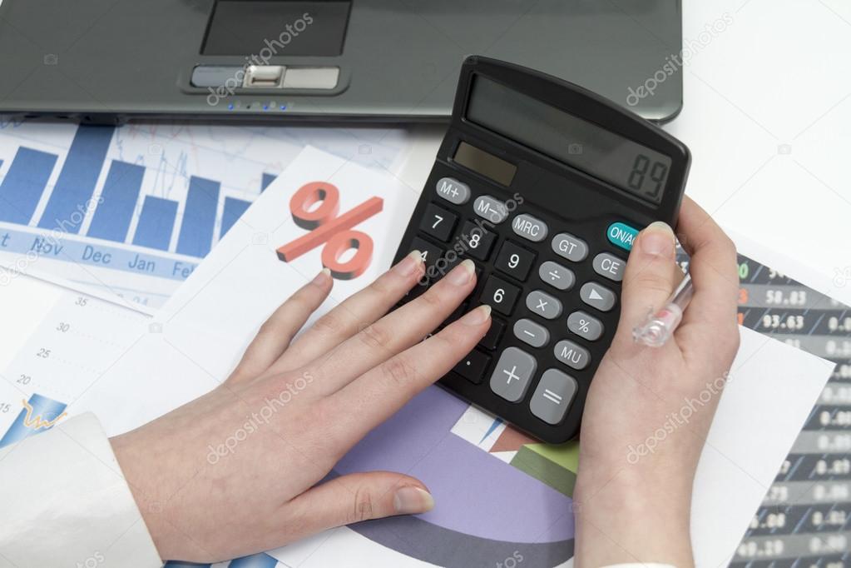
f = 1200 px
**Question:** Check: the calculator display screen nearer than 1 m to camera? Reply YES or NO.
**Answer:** YES

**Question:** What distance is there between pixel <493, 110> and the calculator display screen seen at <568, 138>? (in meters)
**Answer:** Approx. 0.039 m

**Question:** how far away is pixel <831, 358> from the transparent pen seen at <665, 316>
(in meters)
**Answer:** Approx. 0.105 m

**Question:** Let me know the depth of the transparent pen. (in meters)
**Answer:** Approx. 0.509 m

